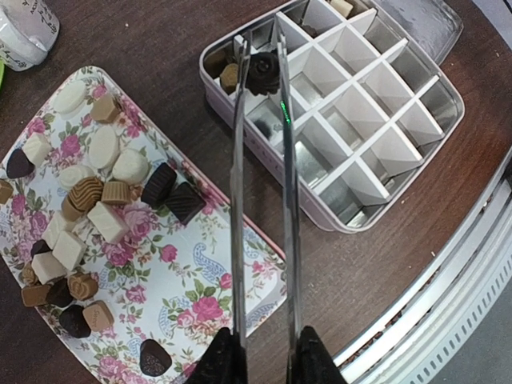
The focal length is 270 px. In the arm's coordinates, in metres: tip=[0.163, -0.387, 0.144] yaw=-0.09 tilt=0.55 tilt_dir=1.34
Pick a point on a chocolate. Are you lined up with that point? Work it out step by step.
Chocolate: at (161, 183)
Going straight down, the gripper lands at: (252, 281)
Error right in the picture ≈ -0.072 m
Error up in the picture ≈ 0.077 m
Picture right, in the arm's axes = (cos(yaw), sin(yaw)) = (cos(-0.09), sin(-0.09)) = (0.996, -0.090)
Picture up, in the arm's axes = (-sin(yaw), cos(yaw)) = (0.090, 0.996)
Move = error right × picture right + error up × picture up = -0.072 × (0.996, -0.090) + 0.077 × (0.090, 0.996) = (-0.065, 0.083) m
New position = tip + move = (0.163, -0.387) + (-0.065, 0.083) = (0.098, -0.304) m
Distance to move = √((-0.065)² + 0.083²) = 0.105 m
Lined up (within 0.02 m)? 0.105 ≥ 0.02, so no
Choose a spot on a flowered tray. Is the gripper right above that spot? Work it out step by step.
Flowered tray: at (164, 279)
Going straight down, the gripper lands at: (252, 281)
Error right in the picture ≈ -0.075 m
Error up in the picture ≈ -0.001 m
Picture right, in the arm's axes = (cos(yaw), sin(yaw)) = (cos(-0.09), sin(-0.09)) = (0.996, -0.090)
Picture up, in the arm's axes = (-sin(yaw), cos(yaw)) = (0.090, 0.996)
Move = error right × picture right + error up × picture up = -0.075 × (0.996, -0.090) + (-0.001) × (0.090, 0.996) = (-0.075, 0.006) m
New position = tip + move = (0.163, -0.387) + (-0.075, 0.006) = (0.088, -0.381) m
Distance to move = √((-0.075)² + 0.006²) = 0.075 m
Lined up (within 0.02 m)? 0.075 ≥ 0.02, so no
